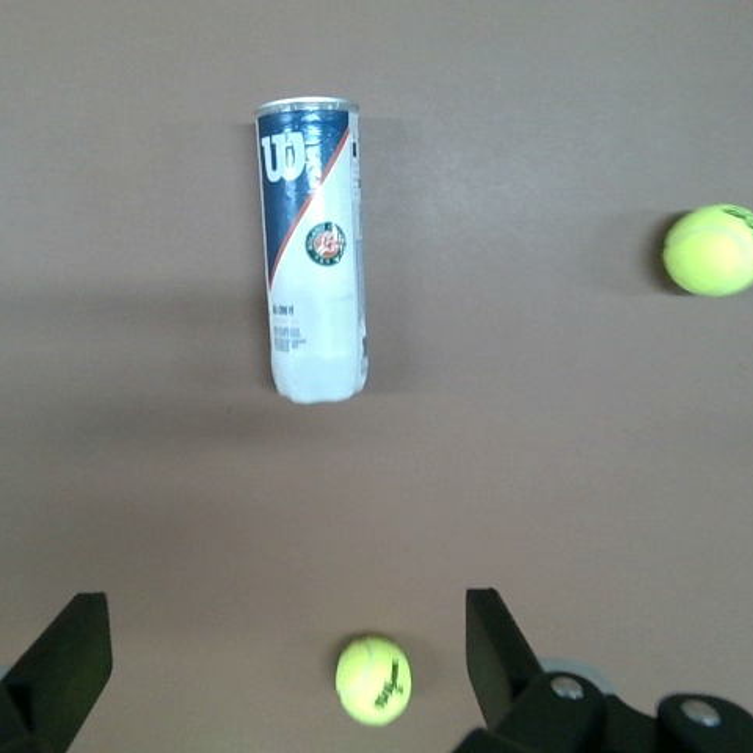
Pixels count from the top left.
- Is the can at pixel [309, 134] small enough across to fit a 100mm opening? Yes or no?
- Yes
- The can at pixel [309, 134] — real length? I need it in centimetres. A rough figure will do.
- 21cm
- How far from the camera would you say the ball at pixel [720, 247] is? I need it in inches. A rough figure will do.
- 17in
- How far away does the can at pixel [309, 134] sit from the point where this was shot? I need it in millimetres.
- 401mm
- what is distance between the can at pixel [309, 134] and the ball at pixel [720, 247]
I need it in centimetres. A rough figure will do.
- 30cm
